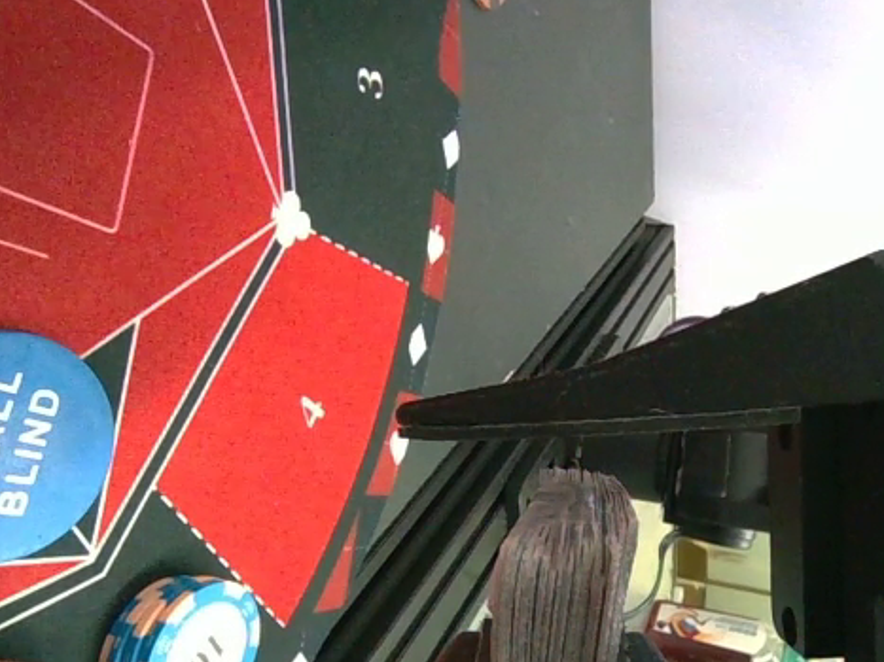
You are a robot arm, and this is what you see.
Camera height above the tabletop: 159 mm
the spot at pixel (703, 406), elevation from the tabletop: 144 mm
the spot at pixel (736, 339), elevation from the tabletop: 147 mm
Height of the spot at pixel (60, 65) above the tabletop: 0 mm
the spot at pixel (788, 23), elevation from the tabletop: 98 mm
